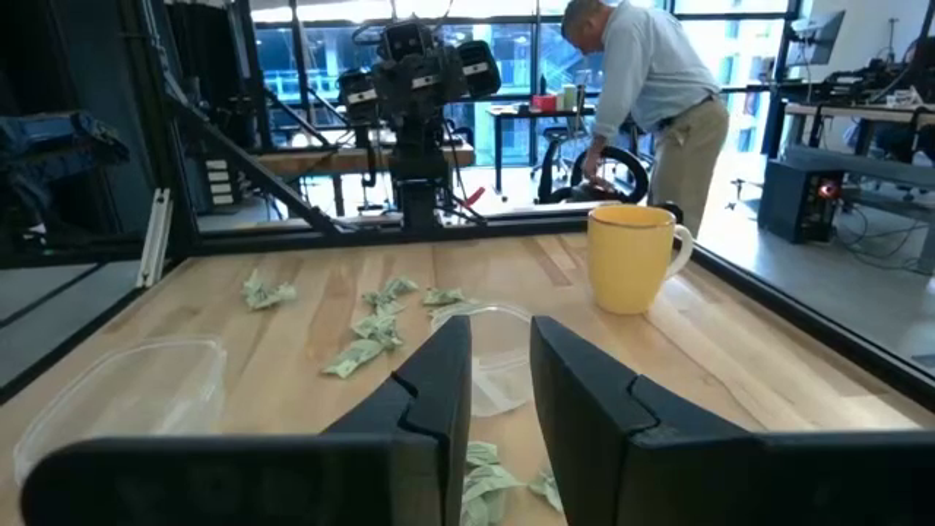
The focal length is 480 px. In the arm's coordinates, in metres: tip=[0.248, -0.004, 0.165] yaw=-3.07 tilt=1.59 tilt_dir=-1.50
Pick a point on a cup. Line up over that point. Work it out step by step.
Cup: pixel (631, 231)
Spot straight below the gripper: below the picture
Gap right in the picture ≈ 0.147 m
Gap up in the picture ≈ 0.347 m
Picture right, in the arm's axes = (cos(yaw), sin(yaw)) = (cos(-3.07), sin(-3.07)) = (-0.997, -0.072)
Picture up, in the arm's axes = (-sin(yaw), cos(yaw)) = (0.072, -0.997)
Move = gap right × picture right + gap up × picture up = 0.147 × (-0.997, -0.072) + 0.347 × (0.072, -0.997) = (-0.122, -0.357) m
New position = tip + move = (0.248, -0.004) + (-0.122, -0.357) = (0.126, -0.361) m
Length of the move = √((-0.122)² + (-0.357)²) = 0.377 m
Lined up before moving (within 0.02 m)? 0.377 ≥ 0.02, so no
